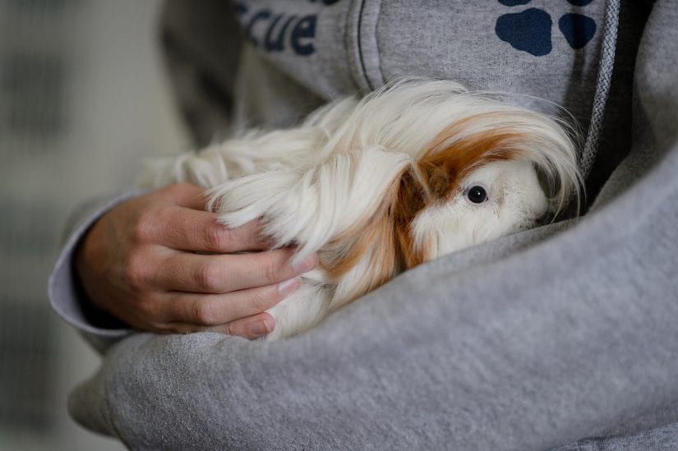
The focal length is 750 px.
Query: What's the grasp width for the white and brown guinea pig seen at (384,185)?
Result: Roughly 10.1 cm
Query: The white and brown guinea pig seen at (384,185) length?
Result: Roughly 24.0 cm
